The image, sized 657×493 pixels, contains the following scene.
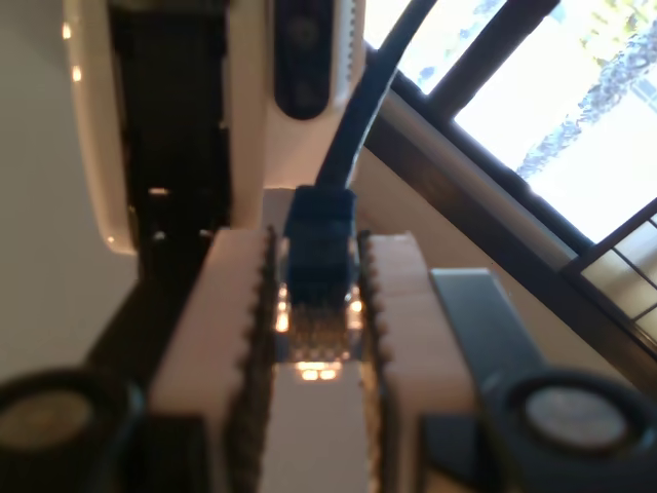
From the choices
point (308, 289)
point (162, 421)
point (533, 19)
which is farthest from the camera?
point (533, 19)

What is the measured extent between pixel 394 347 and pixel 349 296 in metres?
0.025

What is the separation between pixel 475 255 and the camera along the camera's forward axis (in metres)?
2.288

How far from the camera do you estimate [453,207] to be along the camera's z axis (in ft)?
7.391

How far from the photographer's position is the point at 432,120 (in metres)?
2.263

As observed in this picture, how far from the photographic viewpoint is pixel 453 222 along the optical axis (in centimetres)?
228.6

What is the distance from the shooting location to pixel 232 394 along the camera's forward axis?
3.08 inches

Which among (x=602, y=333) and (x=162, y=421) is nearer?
(x=162, y=421)

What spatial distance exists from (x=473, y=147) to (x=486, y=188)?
15.7 cm

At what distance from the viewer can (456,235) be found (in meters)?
2.285

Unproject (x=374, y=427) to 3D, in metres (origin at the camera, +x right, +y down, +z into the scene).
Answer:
(0.006, 0.022, 0.077)

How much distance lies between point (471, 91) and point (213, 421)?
229.7 cm

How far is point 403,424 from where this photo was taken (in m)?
0.076

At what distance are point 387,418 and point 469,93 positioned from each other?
2.289m

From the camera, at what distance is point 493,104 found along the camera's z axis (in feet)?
7.423

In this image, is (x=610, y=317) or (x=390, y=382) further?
(x=610, y=317)

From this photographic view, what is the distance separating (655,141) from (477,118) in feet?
1.954

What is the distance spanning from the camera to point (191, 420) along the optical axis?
7.8 centimetres

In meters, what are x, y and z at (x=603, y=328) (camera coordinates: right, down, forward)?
(0.997, 0.280, 2.270)

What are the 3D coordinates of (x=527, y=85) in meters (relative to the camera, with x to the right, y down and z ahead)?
(0.717, -0.587, 2.246)

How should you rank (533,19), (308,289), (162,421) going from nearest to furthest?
(162,421)
(308,289)
(533,19)

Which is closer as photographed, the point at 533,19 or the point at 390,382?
the point at 390,382

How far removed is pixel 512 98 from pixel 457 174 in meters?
0.349
